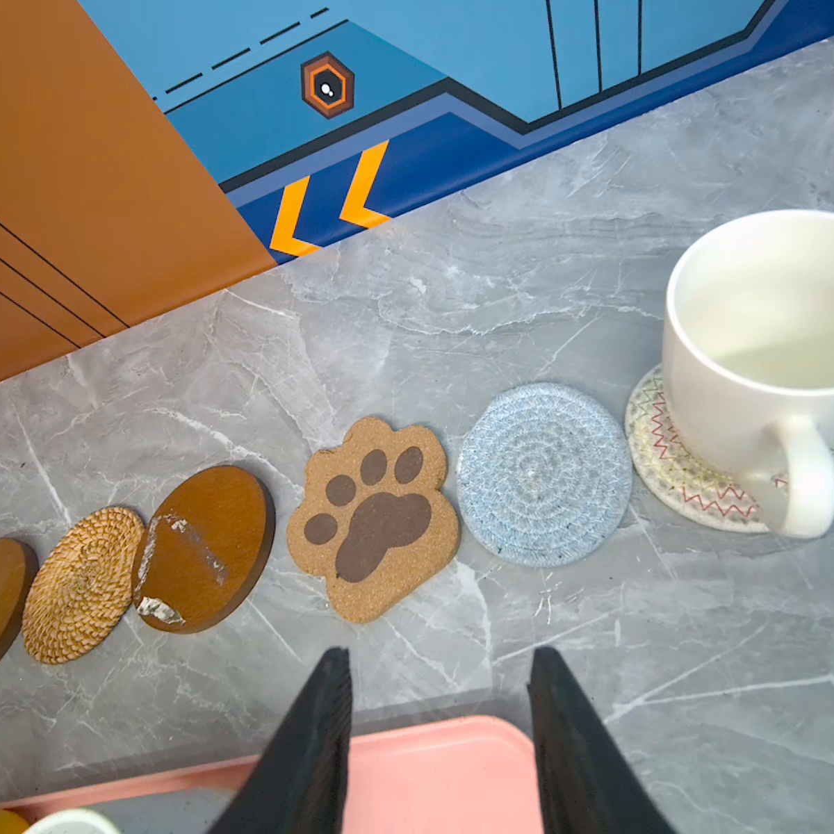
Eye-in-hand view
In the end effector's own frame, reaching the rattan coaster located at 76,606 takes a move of 26.8 centimeters left, 19.0 centimeters down and 18.5 centimeters forward.
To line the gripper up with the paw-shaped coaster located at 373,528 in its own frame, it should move 4.4 centimeters left and 11.1 centimeters down.
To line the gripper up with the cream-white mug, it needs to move 16.3 centimeters right.
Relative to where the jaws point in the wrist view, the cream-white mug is 2.3 centimeters up.
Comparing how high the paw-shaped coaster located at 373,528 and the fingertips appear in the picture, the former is higher.
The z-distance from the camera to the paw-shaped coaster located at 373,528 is 29.6 centimeters.
